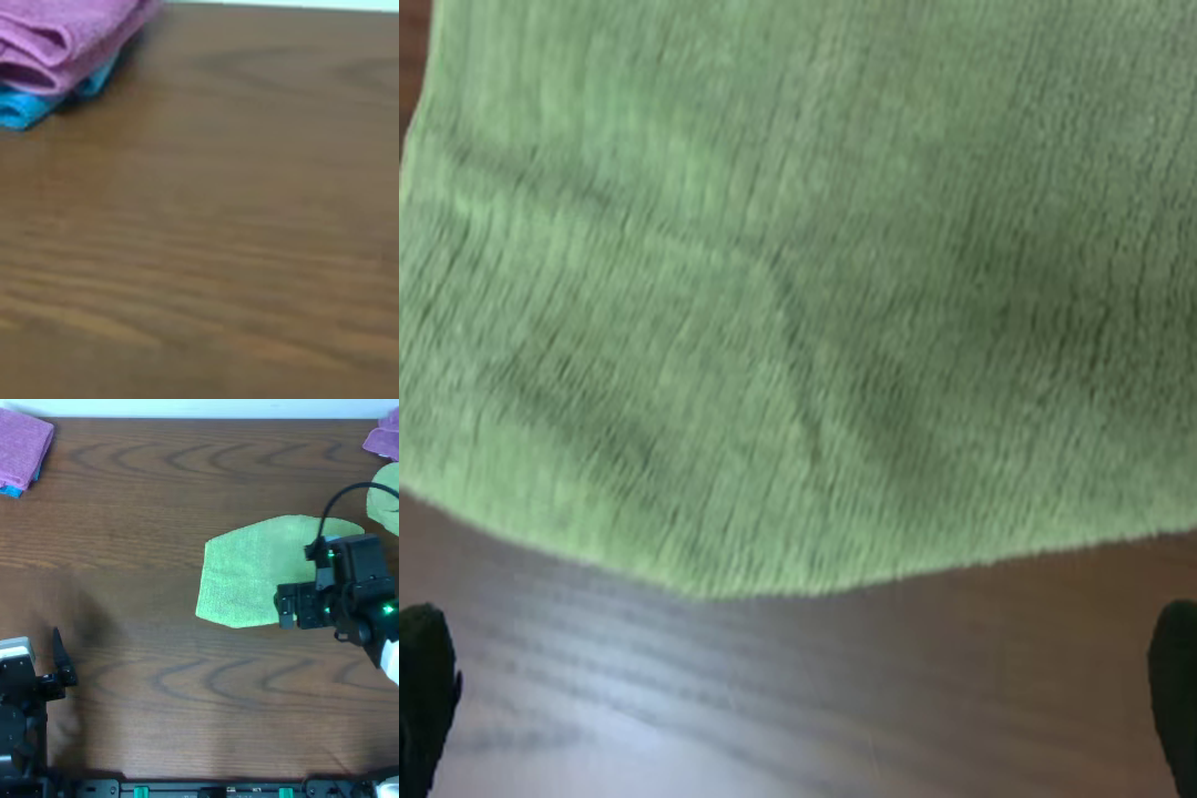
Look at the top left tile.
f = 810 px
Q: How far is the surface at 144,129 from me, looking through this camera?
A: 46.4 cm.
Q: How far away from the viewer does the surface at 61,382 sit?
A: 30.8 cm.
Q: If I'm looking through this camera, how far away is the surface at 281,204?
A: 41.2 cm.
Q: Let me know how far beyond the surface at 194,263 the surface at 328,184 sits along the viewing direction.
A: 5.7 cm.
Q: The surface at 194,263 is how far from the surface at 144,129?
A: 11.9 cm.
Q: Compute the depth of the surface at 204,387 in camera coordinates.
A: 31.1 cm.
